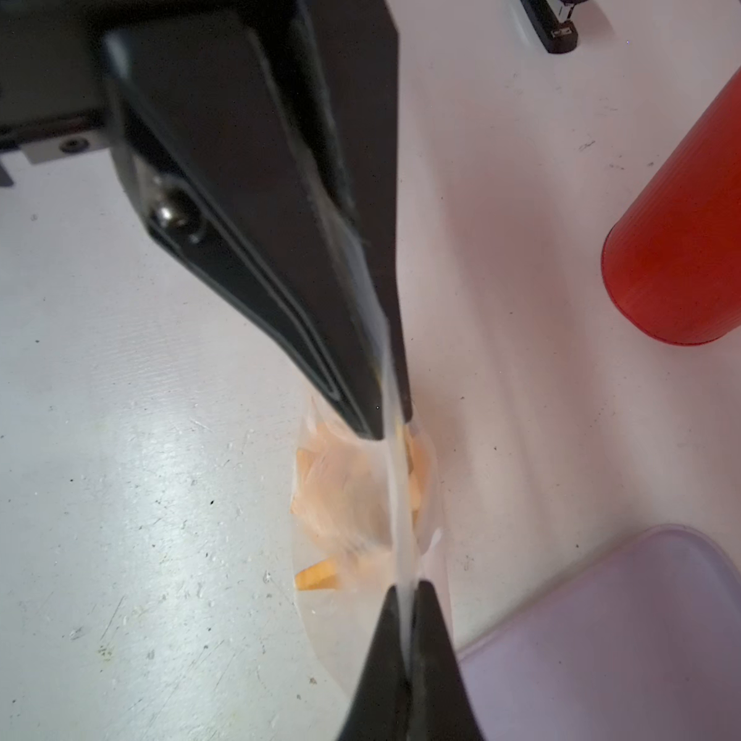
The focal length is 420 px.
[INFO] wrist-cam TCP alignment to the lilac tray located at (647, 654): 5 inches right / 6 inches down
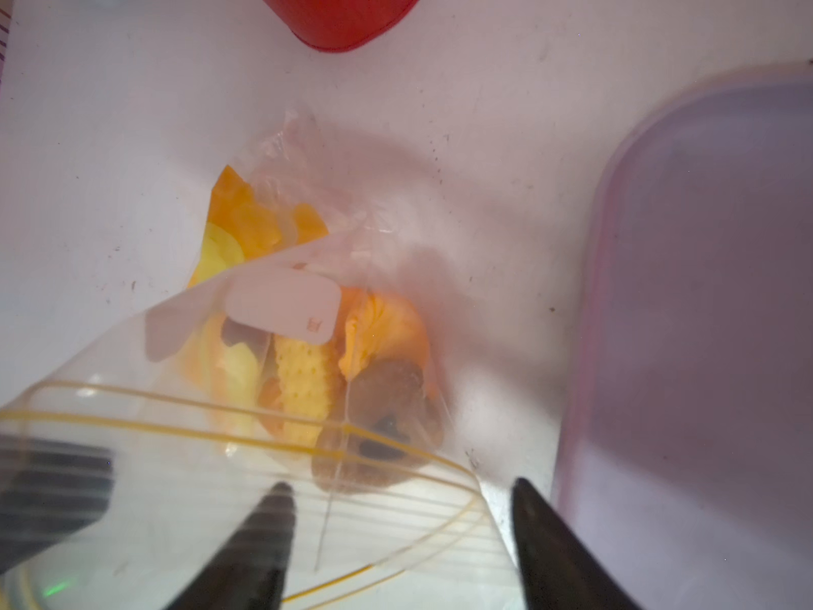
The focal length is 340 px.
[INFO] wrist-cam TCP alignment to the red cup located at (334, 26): 1 inch left / 5 inches up
